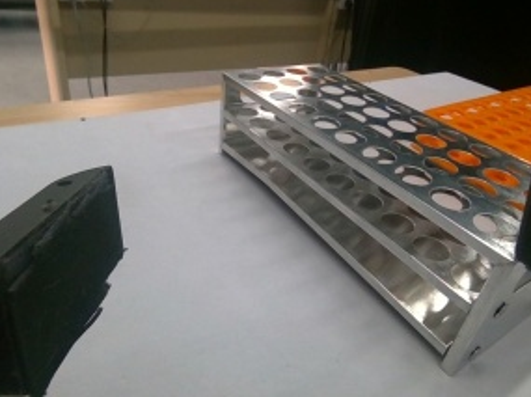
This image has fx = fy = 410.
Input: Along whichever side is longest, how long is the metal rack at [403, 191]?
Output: 0.246 m
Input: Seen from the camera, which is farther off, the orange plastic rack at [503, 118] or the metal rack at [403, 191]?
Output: the orange plastic rack
